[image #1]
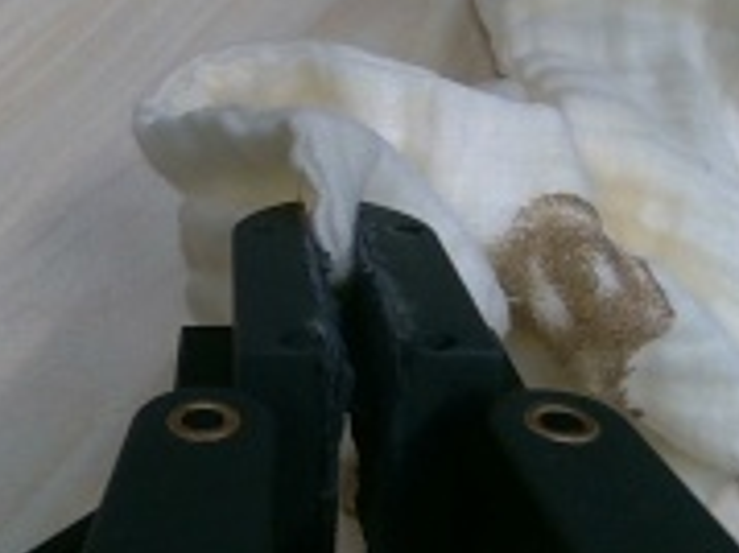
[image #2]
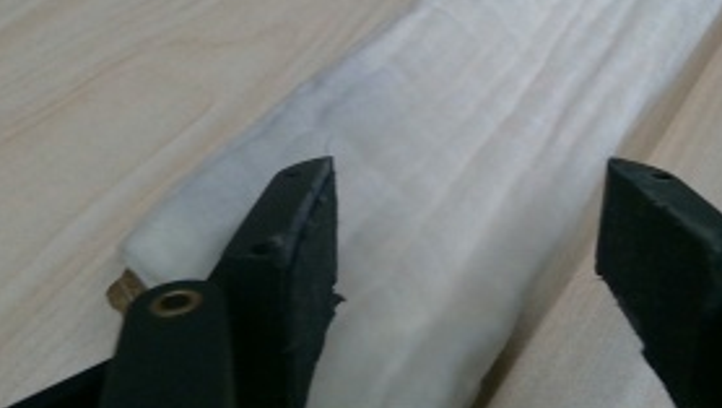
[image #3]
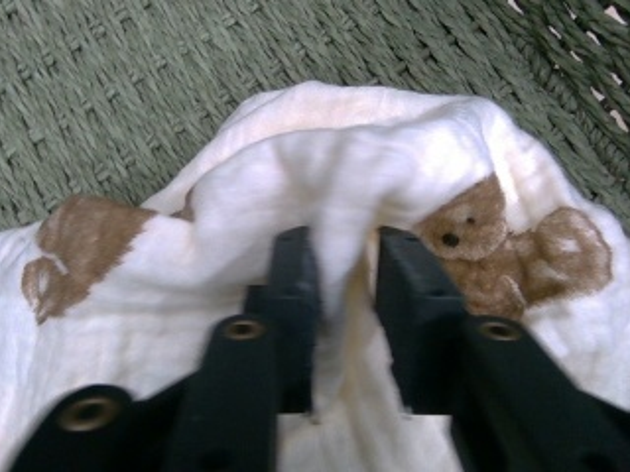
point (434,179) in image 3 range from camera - 9.4 centimeters
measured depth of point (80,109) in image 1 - 17.7 centimeters
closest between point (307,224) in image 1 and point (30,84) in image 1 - Point (307,224) in image 1
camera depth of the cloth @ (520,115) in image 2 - 14.7 centimeters
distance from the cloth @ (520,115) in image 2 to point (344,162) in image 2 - 5.2 centimeters
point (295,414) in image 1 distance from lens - 7.9 centimeters
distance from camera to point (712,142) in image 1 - 16.4 centimeters
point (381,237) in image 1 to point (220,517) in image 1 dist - 4.4 centimeters
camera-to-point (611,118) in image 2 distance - 14.9 centimeters
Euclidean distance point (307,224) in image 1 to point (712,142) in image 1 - 9.2 centimeters
